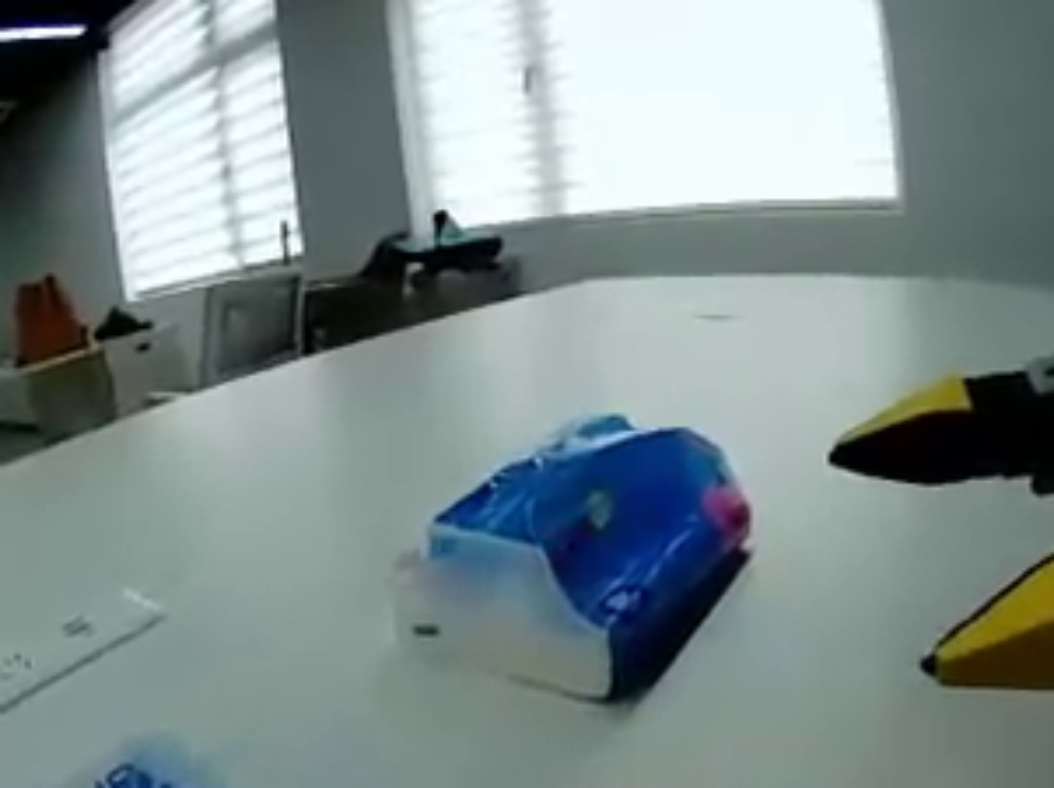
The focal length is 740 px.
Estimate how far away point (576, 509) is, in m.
0.268
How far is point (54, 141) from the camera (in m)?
3.685
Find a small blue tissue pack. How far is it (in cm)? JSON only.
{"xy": [576, 569], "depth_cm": 25.1}
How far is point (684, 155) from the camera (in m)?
2.122
